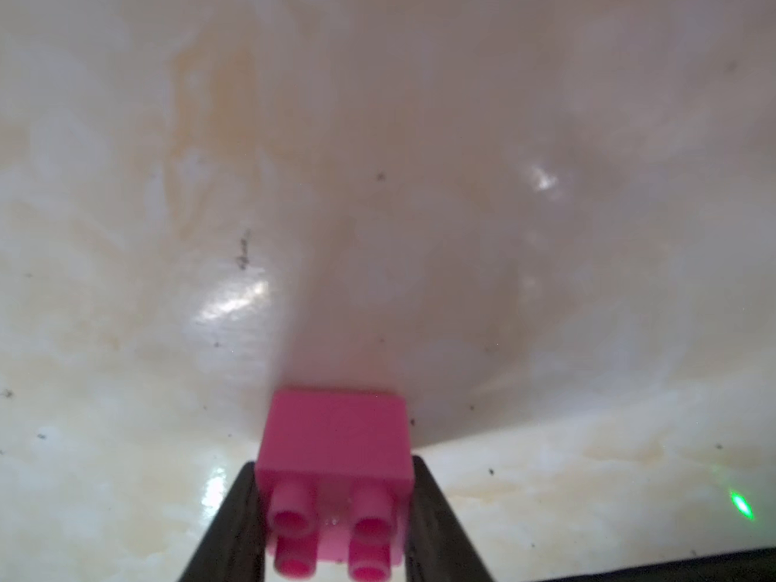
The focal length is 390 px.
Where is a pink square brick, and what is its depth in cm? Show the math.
Position in the image: (335, 478)
Endpoints: (257, 483), (411, 489)
Apparent size = √((411 - 257)² + (489 - 483)²) = 154 px
Actual size ≈ 3.1 cm
Depth = focal length · actual size / apparent size = 390 · 3.1 / 154 = 7.9 cm
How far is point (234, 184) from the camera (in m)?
0.079
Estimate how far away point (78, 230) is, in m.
0.086
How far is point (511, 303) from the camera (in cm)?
8.6
